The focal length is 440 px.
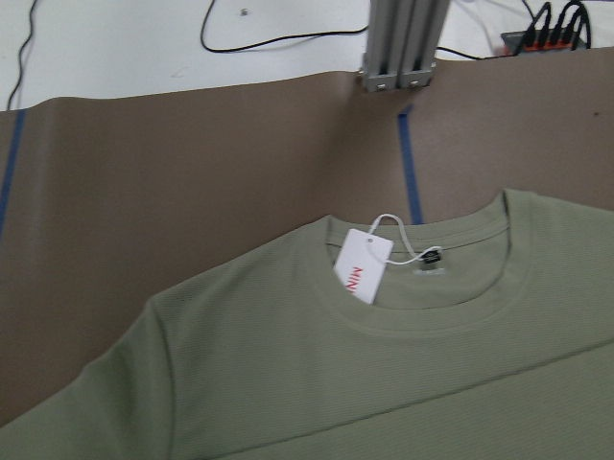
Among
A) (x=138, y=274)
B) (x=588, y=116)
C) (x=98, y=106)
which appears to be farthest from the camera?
(x=98, y=106)

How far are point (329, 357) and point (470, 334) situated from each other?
116 millimetres

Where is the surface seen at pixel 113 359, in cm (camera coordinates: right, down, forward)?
(-16.4, 11.1, 37.3)

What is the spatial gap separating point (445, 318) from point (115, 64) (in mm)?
553

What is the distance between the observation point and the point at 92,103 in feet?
1.542

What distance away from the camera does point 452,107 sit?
439 millimetres

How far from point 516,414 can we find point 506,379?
25mm

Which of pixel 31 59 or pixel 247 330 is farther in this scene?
pixel 31 59

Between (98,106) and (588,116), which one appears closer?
(588,116)

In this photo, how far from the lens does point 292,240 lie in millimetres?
398

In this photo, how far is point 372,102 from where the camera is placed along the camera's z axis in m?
0.447

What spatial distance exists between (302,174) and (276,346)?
16.1cm

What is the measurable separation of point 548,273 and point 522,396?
10.4 centimetres

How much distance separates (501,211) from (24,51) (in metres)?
0.678

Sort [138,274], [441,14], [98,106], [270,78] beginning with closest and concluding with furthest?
[441,14], [138,274], [98,106], [270,78]

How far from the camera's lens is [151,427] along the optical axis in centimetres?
35.0

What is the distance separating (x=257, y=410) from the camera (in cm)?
34.9

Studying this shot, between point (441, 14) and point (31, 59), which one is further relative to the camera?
point (31, 59)

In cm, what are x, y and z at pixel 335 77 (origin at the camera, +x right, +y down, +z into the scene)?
(2.8, -15.7, 46.0)

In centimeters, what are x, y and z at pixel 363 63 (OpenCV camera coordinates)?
(5.5, -16.5, 44.3)

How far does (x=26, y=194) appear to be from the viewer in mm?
437

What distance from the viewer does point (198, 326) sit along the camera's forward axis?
14.85 inches

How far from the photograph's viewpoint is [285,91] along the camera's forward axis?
0.459 meters
